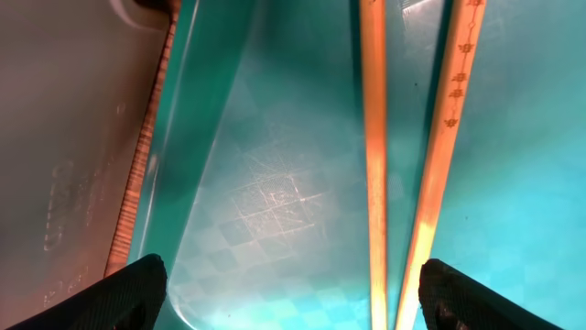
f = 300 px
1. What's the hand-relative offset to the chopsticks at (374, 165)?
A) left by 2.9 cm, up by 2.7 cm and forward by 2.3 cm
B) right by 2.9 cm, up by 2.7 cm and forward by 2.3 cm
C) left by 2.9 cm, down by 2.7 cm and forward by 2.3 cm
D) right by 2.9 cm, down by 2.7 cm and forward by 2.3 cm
B)
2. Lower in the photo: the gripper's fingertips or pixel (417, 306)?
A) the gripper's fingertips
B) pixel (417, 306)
B)
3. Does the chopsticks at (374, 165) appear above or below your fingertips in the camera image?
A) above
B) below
A)
